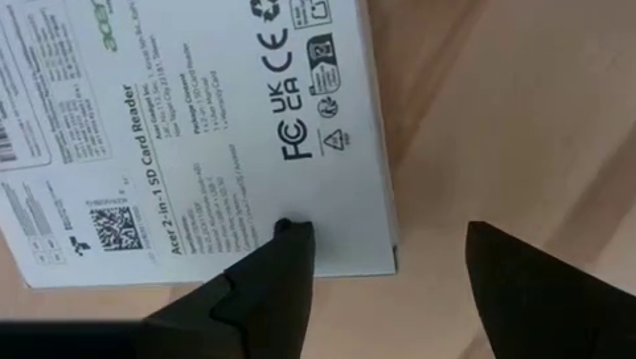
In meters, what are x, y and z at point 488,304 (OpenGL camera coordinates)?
(0.037, -0.027, -0.090)

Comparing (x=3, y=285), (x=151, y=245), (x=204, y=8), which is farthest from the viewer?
(x=3, y=285)

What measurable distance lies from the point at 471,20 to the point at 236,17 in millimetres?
53

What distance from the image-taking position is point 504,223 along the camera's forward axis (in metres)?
0.11

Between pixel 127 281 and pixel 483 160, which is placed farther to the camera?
pixel 127 281

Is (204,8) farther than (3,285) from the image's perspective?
No

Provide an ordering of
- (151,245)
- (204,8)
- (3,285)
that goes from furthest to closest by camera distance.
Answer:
(3,285), (151,245), (204,8)

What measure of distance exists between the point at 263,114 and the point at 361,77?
0.02 m

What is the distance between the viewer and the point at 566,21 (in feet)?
0.29

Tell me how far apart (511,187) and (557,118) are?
0.02 metres

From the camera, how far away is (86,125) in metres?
0.11

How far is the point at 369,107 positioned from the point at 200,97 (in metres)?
0.04

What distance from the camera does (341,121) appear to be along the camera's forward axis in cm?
9.5

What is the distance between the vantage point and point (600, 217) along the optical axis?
0.334 ft

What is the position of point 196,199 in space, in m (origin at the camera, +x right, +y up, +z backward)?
(-0.030, -0.005, -0.111)

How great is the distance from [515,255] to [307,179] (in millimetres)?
48

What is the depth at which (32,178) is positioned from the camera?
12.0cm

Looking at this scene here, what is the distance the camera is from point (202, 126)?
4.06 inches

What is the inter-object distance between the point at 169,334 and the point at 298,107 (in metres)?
0.06

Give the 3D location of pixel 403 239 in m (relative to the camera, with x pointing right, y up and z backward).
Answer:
(0.024, -0.016, -0.118)

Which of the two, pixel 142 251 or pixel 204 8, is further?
pixel 142 251

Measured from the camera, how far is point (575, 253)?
107 mm

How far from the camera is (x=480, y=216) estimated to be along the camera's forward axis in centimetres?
11.0
